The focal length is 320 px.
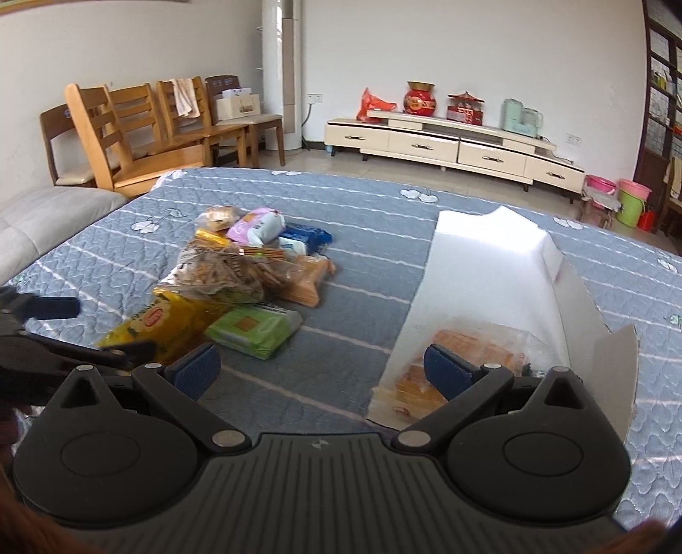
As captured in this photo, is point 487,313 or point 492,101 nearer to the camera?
point 487,313

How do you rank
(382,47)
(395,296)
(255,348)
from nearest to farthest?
(255,348) → (395,296) → (382,47)

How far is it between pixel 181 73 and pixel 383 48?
1711 mm

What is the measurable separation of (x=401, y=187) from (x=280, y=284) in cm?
38.6

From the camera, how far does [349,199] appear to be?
1.745 feet

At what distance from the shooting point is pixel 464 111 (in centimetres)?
215.1

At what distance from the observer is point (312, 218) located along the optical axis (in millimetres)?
472

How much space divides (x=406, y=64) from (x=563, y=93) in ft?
4.717

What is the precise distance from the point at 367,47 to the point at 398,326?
2.908 meters

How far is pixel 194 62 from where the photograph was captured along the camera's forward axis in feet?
6.313

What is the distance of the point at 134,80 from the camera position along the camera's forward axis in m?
1.531

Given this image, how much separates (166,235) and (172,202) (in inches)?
5.90

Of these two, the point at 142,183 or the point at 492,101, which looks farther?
the point at 492,101

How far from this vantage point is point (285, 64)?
241.7 centimetres

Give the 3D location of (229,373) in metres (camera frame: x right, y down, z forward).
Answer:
(-0.074, 0.079, 0.229)

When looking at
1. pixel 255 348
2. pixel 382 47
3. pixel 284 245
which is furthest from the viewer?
pixel 382 47

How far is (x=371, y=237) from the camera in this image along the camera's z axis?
421 mm

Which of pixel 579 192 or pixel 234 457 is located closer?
pixel 234 457

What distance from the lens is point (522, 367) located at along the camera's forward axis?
0.636 ft

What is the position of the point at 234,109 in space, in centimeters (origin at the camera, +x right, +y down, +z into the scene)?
(-69.4, -122.8, 212.6)

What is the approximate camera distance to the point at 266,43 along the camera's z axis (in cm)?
232.3

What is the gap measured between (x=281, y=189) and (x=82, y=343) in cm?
44.1

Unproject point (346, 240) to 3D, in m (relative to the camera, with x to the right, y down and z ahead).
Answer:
(0.028, -0.040, 0.411)
